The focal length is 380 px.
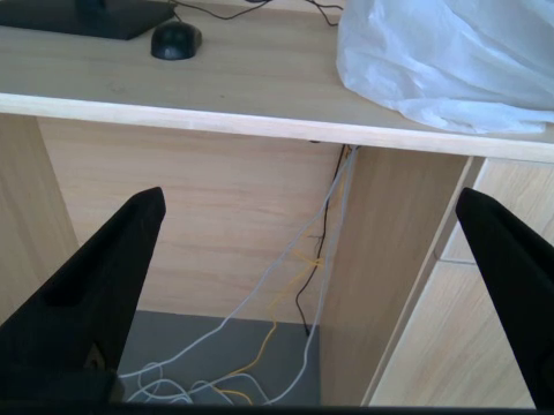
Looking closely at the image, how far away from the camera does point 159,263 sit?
3.575 ft

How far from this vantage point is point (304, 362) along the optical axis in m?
1.091

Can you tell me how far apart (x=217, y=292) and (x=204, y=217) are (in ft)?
0.951

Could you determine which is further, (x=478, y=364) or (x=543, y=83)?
(x=478, y=364)

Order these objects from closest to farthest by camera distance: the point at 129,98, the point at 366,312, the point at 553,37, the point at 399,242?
the point at 553,37 < the point at 129,98 < the point at 399,242 < the point at 366,312

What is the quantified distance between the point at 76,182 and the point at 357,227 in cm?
68.8

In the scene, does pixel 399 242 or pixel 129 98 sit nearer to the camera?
pixel 129 98

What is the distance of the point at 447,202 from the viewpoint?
386 millimetres

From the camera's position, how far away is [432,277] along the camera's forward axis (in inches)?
16.91

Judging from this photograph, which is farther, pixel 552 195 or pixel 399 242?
pixel 399 242

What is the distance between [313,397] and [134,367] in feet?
1.707

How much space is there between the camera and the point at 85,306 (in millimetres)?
77

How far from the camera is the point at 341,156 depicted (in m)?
0.834

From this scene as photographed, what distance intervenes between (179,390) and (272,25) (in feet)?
3.110

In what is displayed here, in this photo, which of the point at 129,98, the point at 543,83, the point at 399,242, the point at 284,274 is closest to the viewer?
the point at 543,83

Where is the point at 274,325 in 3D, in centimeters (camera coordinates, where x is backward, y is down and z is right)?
(-116.2, 37.1, -1.0)

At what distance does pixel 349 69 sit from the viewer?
1.234 feet

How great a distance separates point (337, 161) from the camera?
851 millimetres

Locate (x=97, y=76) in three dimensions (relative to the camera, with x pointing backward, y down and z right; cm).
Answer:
(-37.4, -13.0, -17.8)

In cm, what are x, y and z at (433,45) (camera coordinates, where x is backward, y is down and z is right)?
(-31.0, -13.6, 13.1)

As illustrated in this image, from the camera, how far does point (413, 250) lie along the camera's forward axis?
1.525ft

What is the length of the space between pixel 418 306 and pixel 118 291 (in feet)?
1.432
